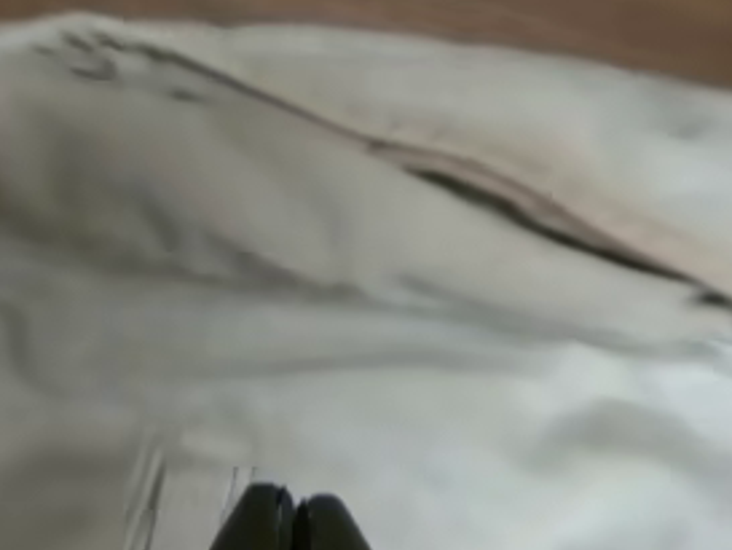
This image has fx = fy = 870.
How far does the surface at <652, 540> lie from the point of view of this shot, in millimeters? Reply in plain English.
The range from the camera to the surface at <652, 540> is 200 mm.
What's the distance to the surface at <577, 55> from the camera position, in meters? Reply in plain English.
From where the picture was taken, the surface at <577, 55> is about 0.237 m away.
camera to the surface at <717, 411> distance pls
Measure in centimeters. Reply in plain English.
Measured from the camera, the surface at <717, 411> is 21.0 cm away.
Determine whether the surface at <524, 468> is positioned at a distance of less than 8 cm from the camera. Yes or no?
no
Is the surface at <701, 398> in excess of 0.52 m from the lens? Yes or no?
no
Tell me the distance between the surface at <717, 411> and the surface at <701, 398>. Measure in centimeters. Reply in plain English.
The segment joining the surface at <717, 411> and the surface at <701, 398> has a length of 0.5 cm.
